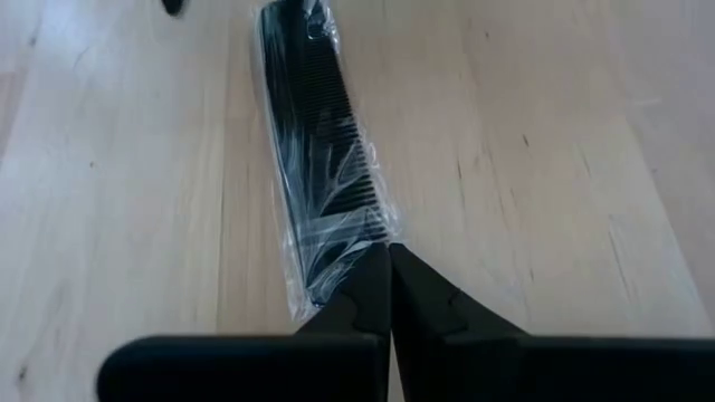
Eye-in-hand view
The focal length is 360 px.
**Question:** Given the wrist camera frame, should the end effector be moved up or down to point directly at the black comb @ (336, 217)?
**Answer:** Up, in the camera frame.

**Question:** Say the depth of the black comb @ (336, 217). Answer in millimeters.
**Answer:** It's roughly 105 millimetres from the lens.

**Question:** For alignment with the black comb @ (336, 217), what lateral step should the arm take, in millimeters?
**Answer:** Just about 16 millimetres left.

